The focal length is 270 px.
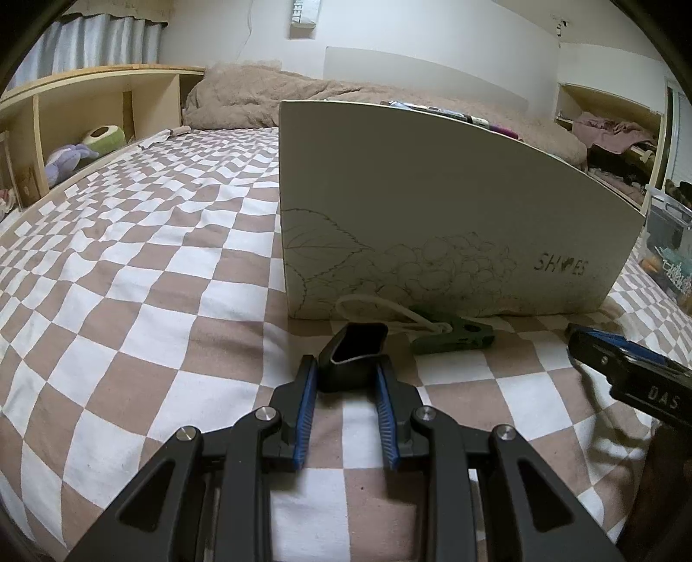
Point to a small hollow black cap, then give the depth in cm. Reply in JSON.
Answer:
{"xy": [353, 357], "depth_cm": 11.2}

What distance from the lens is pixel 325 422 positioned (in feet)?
0.316

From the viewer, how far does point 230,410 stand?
9.3 cm

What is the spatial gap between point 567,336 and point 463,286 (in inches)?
4.07

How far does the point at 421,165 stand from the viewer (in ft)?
0.318

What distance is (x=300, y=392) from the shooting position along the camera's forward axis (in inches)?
3.51

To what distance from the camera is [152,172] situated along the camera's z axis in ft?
1.197

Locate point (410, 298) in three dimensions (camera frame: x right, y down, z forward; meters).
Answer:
(0.038, 0.001, 0.146)

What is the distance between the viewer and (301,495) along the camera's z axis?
2.84 inches

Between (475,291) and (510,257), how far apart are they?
0.099 feet

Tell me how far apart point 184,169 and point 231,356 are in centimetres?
43.6

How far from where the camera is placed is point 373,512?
0.224 feet

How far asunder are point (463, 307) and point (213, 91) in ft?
3.690

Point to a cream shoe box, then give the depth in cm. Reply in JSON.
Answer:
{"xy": [433, 203], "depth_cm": 10.9}

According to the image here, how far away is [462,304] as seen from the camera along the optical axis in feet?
0.497

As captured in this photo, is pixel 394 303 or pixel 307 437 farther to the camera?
pixel 394 303

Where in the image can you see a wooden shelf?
(87,113)

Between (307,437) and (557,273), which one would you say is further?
(557,273)

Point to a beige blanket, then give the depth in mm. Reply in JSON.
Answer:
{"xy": [268, 95], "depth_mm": 752}

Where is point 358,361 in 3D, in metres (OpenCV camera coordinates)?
(0.006, 0.026, 0.102)

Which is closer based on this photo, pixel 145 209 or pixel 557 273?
pixel 557 273

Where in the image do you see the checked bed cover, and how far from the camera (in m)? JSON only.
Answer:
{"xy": [152, 260], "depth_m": 0.164}
